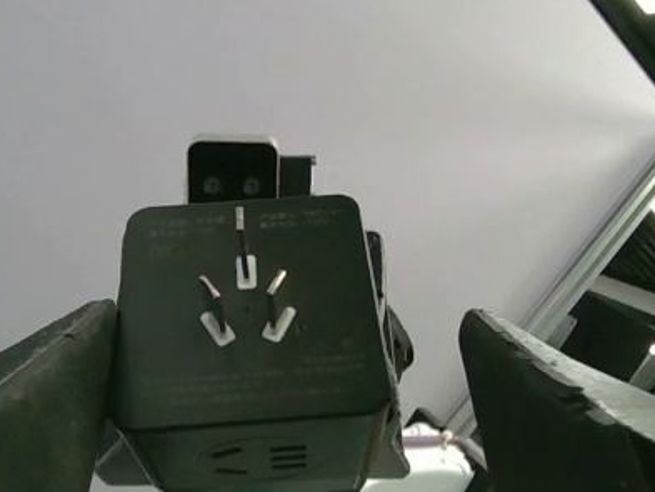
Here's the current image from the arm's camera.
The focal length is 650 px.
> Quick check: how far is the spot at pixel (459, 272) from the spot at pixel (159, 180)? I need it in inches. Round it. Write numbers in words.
Sixteen inches.
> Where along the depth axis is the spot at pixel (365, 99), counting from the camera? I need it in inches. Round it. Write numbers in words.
Thirty-one inches.
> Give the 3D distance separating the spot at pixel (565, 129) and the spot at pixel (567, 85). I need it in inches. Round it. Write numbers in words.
Two inches.
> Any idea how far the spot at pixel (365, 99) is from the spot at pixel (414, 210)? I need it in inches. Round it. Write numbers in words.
Six inches.
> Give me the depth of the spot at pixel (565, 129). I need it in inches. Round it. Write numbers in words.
Thirty-four inches.
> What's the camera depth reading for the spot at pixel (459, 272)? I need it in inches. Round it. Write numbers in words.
Thirty-four inches.
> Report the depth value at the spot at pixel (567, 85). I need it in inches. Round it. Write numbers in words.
Thirty-four inches.
